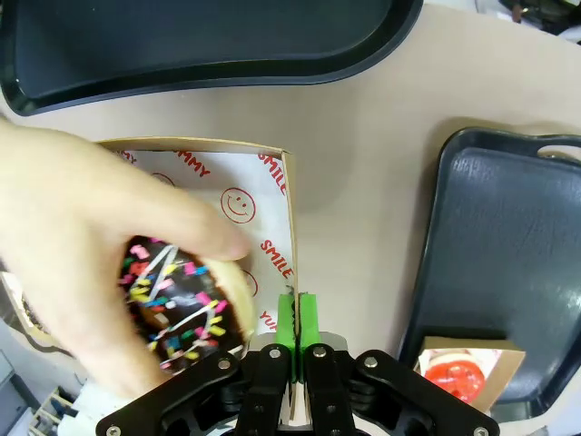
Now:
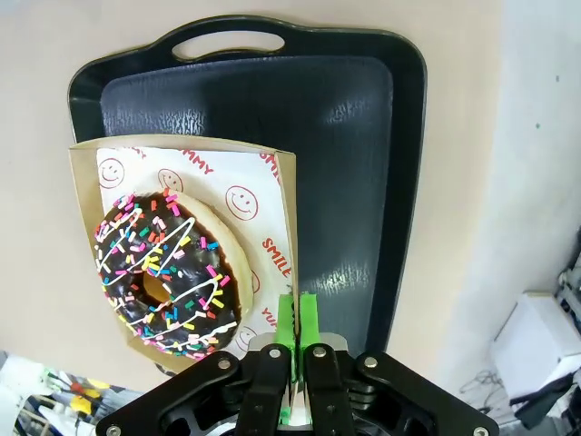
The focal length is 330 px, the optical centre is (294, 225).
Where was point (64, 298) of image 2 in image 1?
hidden
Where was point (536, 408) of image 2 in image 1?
out of view
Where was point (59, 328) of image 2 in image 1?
hidden
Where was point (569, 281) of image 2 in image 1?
out of view
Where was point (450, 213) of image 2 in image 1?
out of view
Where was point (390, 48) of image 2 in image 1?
out of view
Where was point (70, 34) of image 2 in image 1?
[431, 81]
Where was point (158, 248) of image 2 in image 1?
moved
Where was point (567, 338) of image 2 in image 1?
out of view
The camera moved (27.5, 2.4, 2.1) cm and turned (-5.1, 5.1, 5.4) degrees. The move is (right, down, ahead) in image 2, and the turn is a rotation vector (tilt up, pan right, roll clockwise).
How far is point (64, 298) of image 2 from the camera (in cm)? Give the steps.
In image 1: hidden, so can't triangulate
Depth ≈ 37.0 cm
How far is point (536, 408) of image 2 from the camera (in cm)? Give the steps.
In image 1: out of view, so can't triangulate
Depth ≈ 112.5 cm
